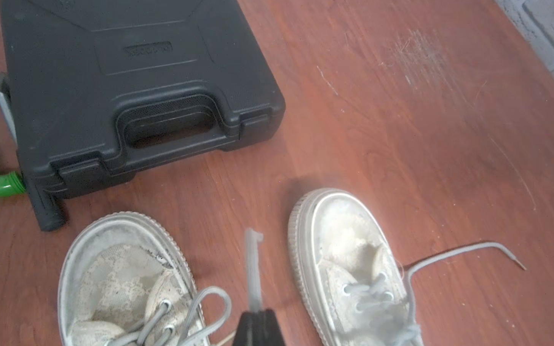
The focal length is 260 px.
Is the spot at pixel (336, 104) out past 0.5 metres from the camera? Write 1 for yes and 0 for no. 0
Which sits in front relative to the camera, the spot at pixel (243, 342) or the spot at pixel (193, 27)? the spot at pixel (243, 342)
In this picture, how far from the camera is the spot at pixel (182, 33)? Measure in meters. about 0.257 metres
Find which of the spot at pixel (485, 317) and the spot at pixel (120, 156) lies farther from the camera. the spot at pixel (485, 317)
